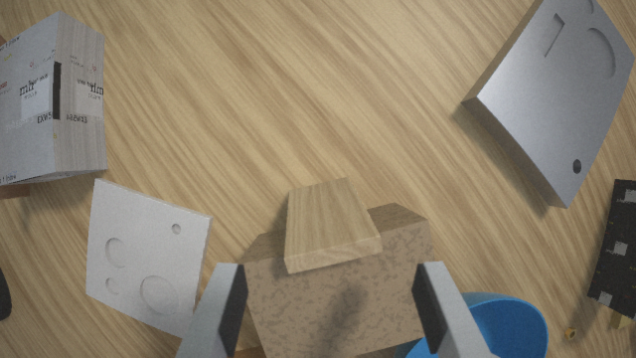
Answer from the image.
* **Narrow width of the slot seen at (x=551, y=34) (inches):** 0.5
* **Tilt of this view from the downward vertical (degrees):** 3
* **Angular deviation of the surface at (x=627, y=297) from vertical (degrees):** 0
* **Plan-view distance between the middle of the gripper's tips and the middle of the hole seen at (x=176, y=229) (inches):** 4.3
